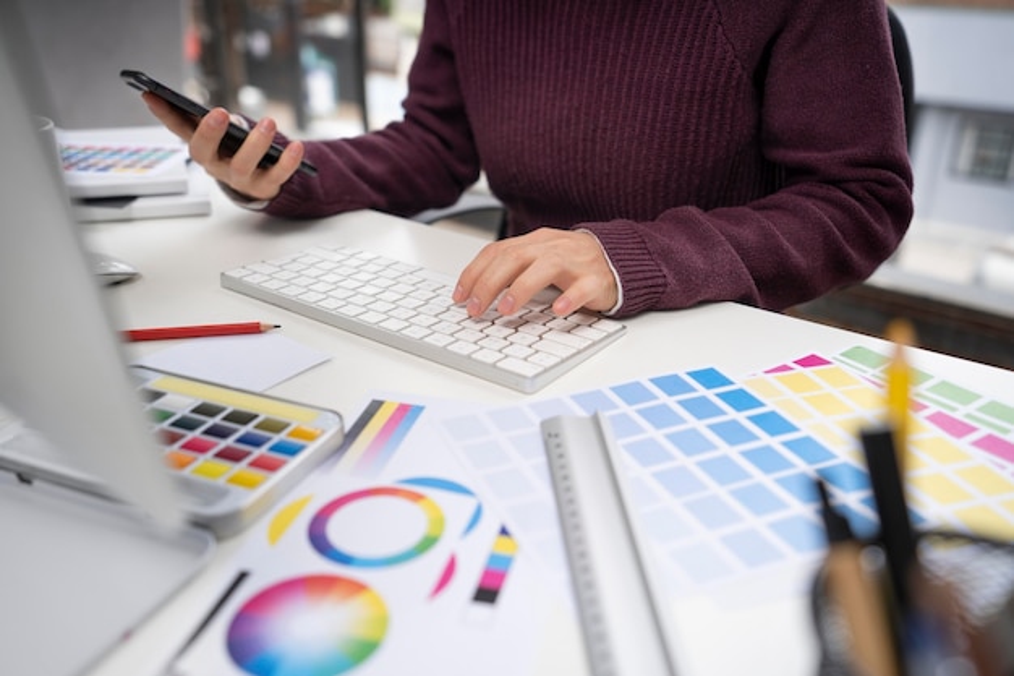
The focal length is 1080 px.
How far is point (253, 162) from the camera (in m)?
0.847
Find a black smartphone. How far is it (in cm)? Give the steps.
Location: (200, 112)
Opposite edges: (122, 70), (315, 175)
Apparent size = sqrt((315 - 122)**2 + (175 - 70)**2) = 220 px
Actual size ~ 16.4 cm
Depth = focal length * actual size / apparent size = 1080 * 16.4 / 220 = 80.5 cm
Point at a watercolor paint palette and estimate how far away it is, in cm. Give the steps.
Location: (234, 444)
Opposite edges: (149, 417), (313, 467)
Apparent size = sqrt((313 - 149)**2 + (467 - 417)**2) = 171 px
Actual size ~ 8.9 cm
Depth = focal length * actual size / apparent size = 1080 * 8.9 / 171 = 56.2 cm
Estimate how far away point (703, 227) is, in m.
0.753
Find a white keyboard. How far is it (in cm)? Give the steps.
Location: (426, 315)
Opposite edges: (222, 273), (592, 354)
Apparent size = sqrt((592 - 222)**2 + (354 - 273)**2) = 379 px
Actual size ~ 24.7 cm
Depth = focal length * actual size / apparent size = 1080 * 24.7 / 379 = 70.4 cm
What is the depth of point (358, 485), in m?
0.552
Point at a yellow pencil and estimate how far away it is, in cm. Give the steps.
Location: (899, 385)
Opposite edges: (899, 320), (903, 469)
Apparent size = sqrt((903 - 899)**2 + (469 - 320)**2) = 149 px
Actual size ~ 5.8 cm
Depth = focal length * actual size / apparent size = 1080 * 5.8 / 149 = 42.0 cm
